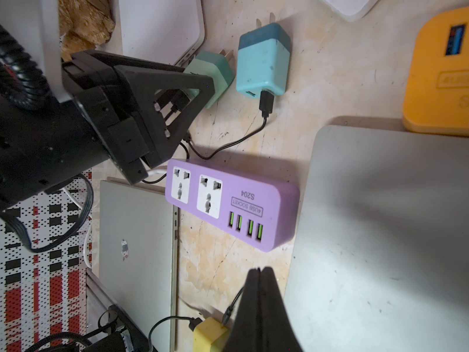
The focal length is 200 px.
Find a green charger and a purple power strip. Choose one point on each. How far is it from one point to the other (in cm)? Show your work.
Green charger: at (209, 64), depth ≈ 19.5 cm
Purple power strip: at (248, 204), depth ≈ 16.0 cm
Offset across the image ≈ 13.1 cm
Depth offset = 19.5 − 16.0 = 3.5 cm
Straight-line distance = √(offset across the image² + depth offset²) = √(13.1² + 3.5²) = 13.6 cm
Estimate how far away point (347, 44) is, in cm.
14.5
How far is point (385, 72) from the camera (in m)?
0.130
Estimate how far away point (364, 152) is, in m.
0.126
